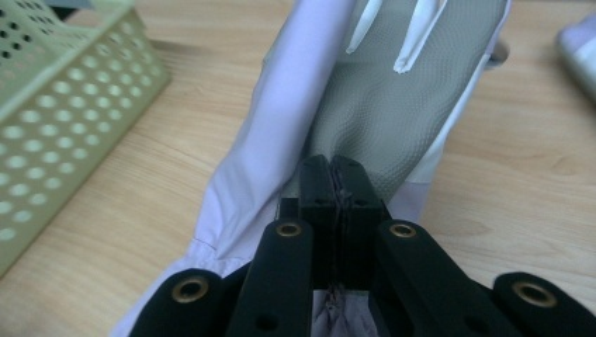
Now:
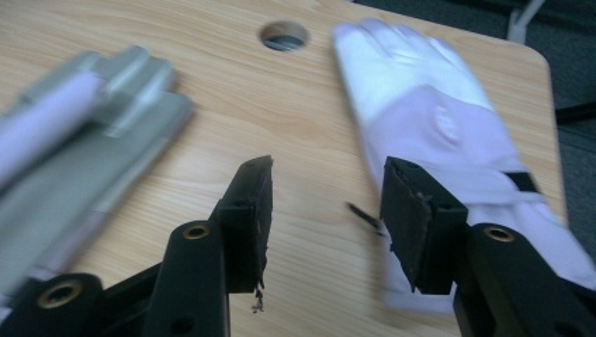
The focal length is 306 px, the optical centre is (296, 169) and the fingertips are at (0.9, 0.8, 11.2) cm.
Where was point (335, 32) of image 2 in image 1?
[567, 38]
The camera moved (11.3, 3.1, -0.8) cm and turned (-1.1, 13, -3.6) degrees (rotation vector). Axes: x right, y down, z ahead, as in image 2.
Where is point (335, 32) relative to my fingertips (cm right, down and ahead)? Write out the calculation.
In image 1: (567, 38)
Lens distortion: small
Corrected for the turn = (567, 38) rotated by (1.1, -13, 3.6) degrees = (470, 64)
Shift in x = 470 - 335 = 135 px
Pixels from centre = 470 - 296 = 174 px
Depth = (focal length × move right - pixels from centre × move ahead) / shift = (306 × 11.3 - 174 × (-0.8)) / 135 = (3457.8 - (-139.2)) / 135 = 3597 / 135 = 26.6 cm
Right of the camera = (x - centre x) × depth / focal length = (335 - 296) × 26.6 / 306 = 3.4 cm
Down from the camera = (y - centre y) × depth / focal length = (32 - 169) × 26.6 / 306 = -11.9 cm
Offset = (right, down, depth) - fingertips = (3.4, -11.9, 26.6) - (0.9, 0.8, 11.2) = (2.5, -12.7, 15.4) cm
Would closing now pinch that exact spot? no
